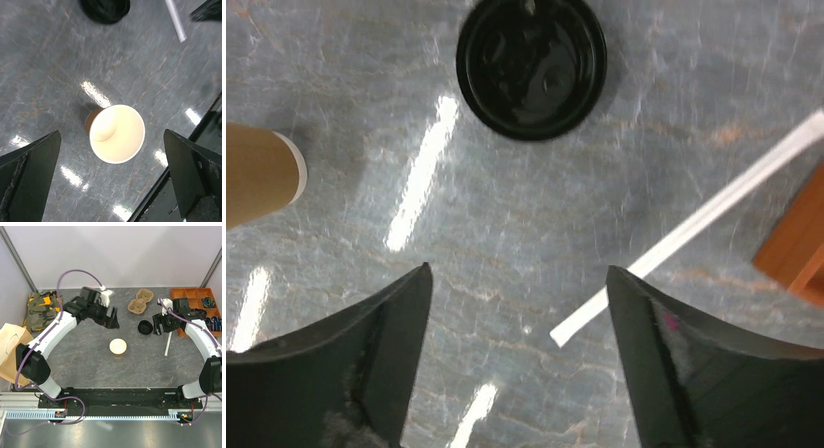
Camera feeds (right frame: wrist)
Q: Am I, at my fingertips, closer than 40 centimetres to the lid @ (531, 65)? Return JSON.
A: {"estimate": true}
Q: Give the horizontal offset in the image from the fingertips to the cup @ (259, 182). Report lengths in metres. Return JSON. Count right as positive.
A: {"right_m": -0.173}
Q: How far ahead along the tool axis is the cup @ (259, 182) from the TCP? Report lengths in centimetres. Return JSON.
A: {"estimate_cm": 9.7}
